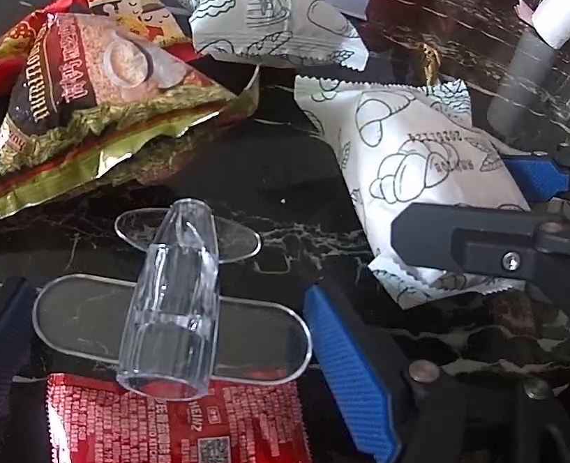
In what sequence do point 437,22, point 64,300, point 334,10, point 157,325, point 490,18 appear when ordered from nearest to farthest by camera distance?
1. point 157,325
2. point 64,300
3. point 334,10
4. point 437,22
5. point 490,18

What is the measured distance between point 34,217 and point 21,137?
0.037m

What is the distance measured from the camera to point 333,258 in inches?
6.51

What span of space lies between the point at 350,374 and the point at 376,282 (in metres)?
0.075

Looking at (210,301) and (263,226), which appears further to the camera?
(263,226)

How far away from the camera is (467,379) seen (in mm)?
156

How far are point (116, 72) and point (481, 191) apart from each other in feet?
0.404

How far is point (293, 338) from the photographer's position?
0.428ft

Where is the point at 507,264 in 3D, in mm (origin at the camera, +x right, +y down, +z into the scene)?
(61, 11, 105)

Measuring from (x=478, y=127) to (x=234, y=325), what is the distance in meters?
0.203

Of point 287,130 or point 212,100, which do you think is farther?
point 287,130

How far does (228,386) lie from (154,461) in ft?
0.107

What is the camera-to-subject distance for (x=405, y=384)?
8.3 cm

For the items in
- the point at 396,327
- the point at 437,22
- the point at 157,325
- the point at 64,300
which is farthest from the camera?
the point at 437,22

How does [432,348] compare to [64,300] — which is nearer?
[64,300]

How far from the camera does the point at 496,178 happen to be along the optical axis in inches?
5.58

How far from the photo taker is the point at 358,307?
158mm

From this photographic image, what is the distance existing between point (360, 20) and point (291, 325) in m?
0.227

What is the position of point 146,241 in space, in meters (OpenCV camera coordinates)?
(-0.047, 0.004, 0.142)

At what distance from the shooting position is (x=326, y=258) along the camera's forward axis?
0.539 ft

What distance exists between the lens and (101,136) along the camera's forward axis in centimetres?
11.6

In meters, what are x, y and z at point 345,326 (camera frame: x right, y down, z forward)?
(0.015, 0.023, 0.102)

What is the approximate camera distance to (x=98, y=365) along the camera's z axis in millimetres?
119
